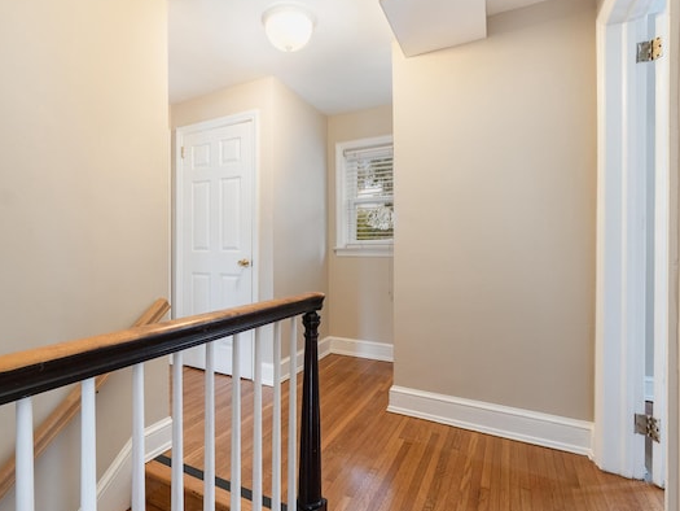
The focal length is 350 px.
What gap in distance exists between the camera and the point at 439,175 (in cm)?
218

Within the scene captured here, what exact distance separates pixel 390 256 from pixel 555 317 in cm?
159

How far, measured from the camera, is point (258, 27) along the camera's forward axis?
6.95 feet

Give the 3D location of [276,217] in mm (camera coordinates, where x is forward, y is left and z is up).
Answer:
(2782, 523, 310)

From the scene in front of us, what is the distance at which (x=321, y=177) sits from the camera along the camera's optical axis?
351cm

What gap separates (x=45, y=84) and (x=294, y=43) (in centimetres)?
124

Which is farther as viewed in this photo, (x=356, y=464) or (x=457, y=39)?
(x=457, y=39)

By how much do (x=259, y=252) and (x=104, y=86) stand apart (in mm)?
1498

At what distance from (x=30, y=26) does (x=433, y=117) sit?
6.50ft

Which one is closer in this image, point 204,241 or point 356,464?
point 356,464

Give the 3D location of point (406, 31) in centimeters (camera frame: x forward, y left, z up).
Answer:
(195, -36, 123)

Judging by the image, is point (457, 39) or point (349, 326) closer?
point (457, 39)

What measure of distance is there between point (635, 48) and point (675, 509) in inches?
71.7

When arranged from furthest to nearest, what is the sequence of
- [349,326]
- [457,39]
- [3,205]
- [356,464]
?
[349,326], [457,39], [356,464], [3,205]

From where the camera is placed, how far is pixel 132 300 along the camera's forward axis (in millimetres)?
1647

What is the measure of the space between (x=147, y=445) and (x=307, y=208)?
7.23 feet

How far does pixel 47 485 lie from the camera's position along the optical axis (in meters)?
1.26

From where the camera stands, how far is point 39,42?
50.0 inches

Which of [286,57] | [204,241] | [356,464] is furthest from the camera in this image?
[204,241]

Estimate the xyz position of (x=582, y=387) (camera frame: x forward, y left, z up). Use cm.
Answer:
(188, -124, -68)

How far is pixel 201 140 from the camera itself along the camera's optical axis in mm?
2960

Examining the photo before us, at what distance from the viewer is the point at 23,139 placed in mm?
1230

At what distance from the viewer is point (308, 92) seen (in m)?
3.05
